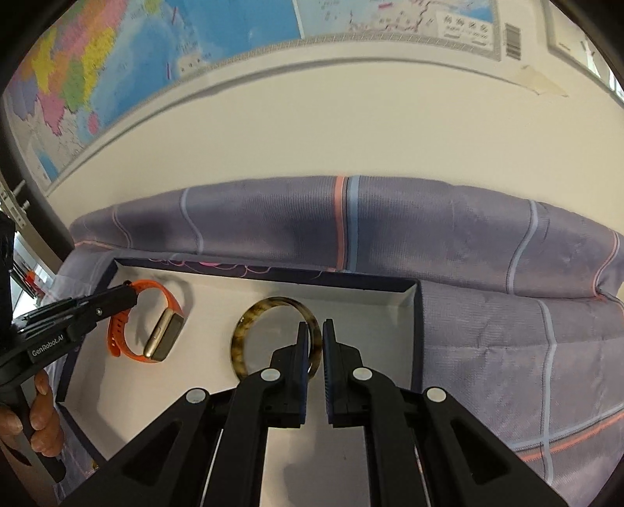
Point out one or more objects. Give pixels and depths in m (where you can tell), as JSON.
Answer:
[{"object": "watch", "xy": [156, 335], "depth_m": 0.144}, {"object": "tortoiseshell bangle", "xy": [249, 332]}, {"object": "map", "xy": [97, 59]}]

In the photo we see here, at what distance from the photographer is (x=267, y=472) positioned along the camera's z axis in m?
0.100

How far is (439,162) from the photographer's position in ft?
0.497

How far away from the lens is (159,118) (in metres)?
0.160

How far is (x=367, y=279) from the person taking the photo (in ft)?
0.443

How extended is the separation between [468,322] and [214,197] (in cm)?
23.8

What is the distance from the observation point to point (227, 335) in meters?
0.157

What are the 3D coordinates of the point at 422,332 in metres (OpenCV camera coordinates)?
(0.055, 0.031, 0.108)

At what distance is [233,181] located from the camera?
20.7cm

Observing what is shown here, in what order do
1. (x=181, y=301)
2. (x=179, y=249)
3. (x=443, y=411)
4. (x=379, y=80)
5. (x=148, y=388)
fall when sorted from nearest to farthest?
(x=443, y=411)
(x=379, y=80)
(x=148, y=388)
(x=181, y=301)
(x=179, y=249)

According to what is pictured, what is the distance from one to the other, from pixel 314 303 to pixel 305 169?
0.360 feet

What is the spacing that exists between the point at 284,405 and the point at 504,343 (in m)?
0.143

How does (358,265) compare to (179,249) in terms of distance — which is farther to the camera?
(179,249)

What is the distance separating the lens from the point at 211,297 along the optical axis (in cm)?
17.5

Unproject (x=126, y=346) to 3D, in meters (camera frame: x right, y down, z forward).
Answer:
(-0.152, 0.062, 0.144)

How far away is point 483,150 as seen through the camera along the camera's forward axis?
0.425 ft
